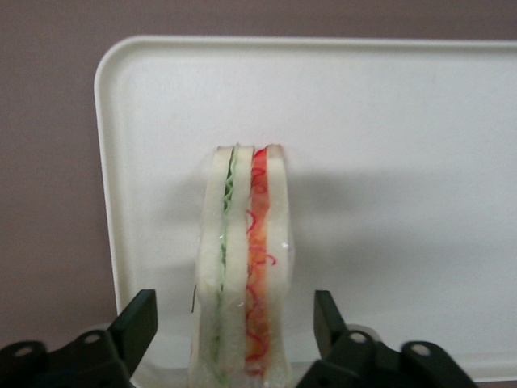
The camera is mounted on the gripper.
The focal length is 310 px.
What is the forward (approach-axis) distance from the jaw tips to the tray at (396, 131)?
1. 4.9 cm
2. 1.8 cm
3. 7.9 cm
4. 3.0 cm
3. 7.9 cm
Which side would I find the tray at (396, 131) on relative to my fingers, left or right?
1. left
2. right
2. right
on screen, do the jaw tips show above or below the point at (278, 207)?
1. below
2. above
1. below
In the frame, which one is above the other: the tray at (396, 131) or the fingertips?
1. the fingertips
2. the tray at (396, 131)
2. the tray at (396, 131)
